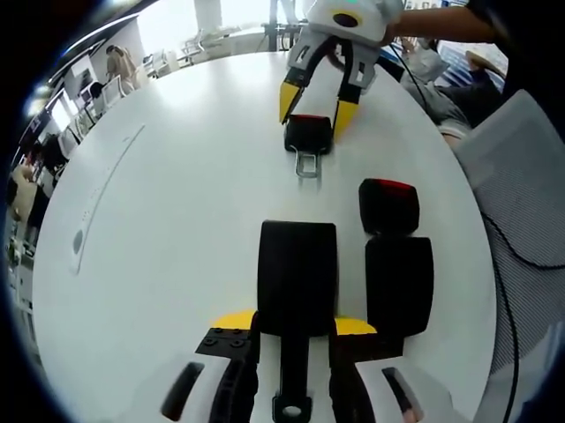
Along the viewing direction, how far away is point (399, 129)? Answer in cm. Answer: Looks like 22.1 centimeters.
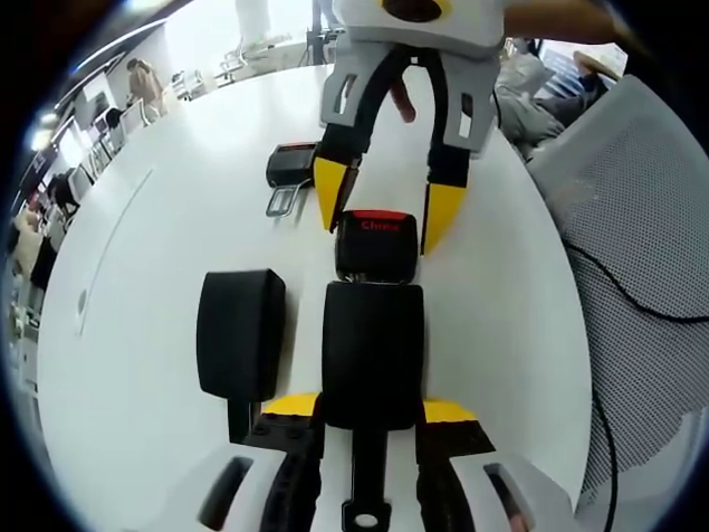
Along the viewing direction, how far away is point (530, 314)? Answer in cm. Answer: Looks like 13.8 centimeters.
